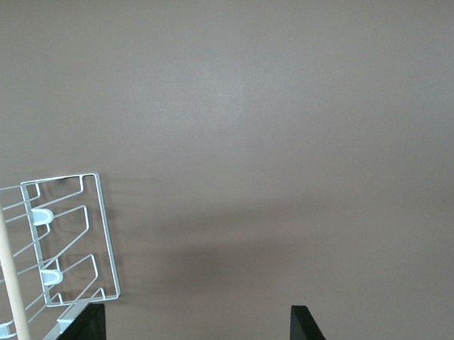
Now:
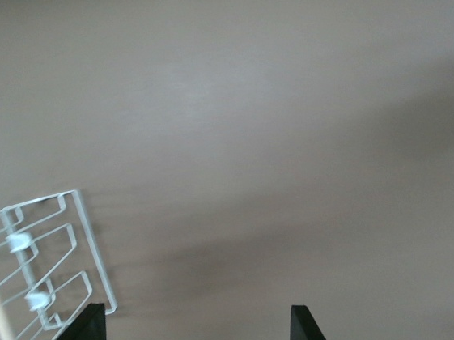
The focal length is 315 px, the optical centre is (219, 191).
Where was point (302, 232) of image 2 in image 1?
[312, 243]
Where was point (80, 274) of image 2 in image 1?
[89, 257]
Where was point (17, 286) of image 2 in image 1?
[25, 261]
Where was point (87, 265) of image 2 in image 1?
[97, 249]
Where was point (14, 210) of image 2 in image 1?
[34, 185]
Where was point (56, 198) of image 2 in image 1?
[77, 179]
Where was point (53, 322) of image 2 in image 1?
[56, 301]
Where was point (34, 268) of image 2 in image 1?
[44, 245]
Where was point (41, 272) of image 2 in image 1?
[51, 250]
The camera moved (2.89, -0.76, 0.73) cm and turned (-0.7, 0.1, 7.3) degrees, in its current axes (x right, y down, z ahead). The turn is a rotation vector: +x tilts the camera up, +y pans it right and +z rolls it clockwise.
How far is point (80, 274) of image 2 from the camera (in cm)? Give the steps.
In image 1: (89, 257)
Lens distortion: small
Corrected for the turn = (89, 257) rotated by (0.7, -0.1, -7.3) degrees = (98, 269)
Parallax in x = 98 − 80 = 18 px
Pixels from centre = 98 − 219 = -121 px
Depth = (focal length × move right − pixels from centre × move ahead) / parallax = (315 × 2.89 − (-121) × 0.73) / 18 = (910.35 − (-88.33)) / 18 = 998.68 / 18 = 55.5 cm
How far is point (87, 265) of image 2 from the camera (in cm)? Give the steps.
In image 1: (97, 249)
Lens distortion: small
Corrected for the turn = (97, 249) rotated by (0.7, -0.1, -7.3) degrees = (105, 260)
Parallax in x = 105 − 87 = 18 px
Pixels from centre = 105 − 219 = -114 px
Depth = (focal length × move right − pixels from centre × move ahead) / parallax = (315 × 2.89 − (-114) × 0.73) / 18 = (910.35 − (-83.22)) / 18 = 993.57 / 18 = 55.2 cm
